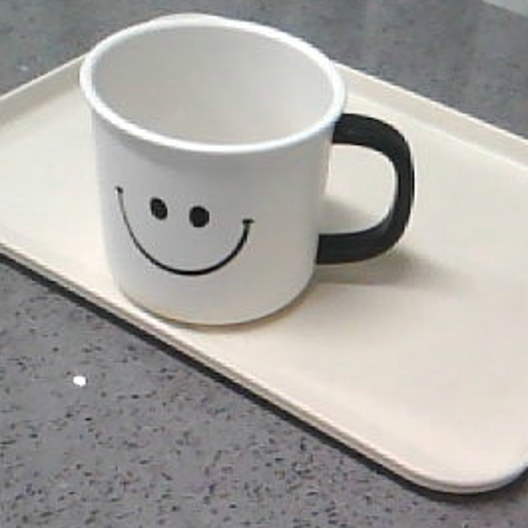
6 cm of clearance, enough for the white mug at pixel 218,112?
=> No
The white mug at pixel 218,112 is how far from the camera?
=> 40.6 cm
